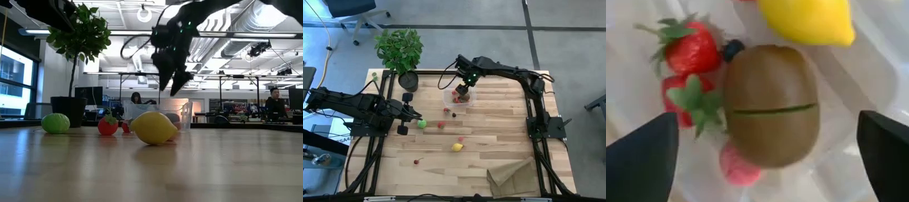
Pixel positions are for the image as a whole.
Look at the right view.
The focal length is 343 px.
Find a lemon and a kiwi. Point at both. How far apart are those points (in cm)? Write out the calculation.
Lemon: at (805, 1), depth ≈ 16.9 cm
Kiwi: at (771, 119), depth ≈ 16.5 cm
Offset across the image ≈ 6.0 cm
Depth offset = 16.9 − 16.5 = 0.4 cm
Distance = √(offset across the image² + depth offset²) = √(6.0² + 0.4²) = 6.0 cm
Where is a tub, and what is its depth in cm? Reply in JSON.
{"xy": [902, 77], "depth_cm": 20.5}
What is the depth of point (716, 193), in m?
0.229
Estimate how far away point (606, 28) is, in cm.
22.7
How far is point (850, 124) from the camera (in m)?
0.212
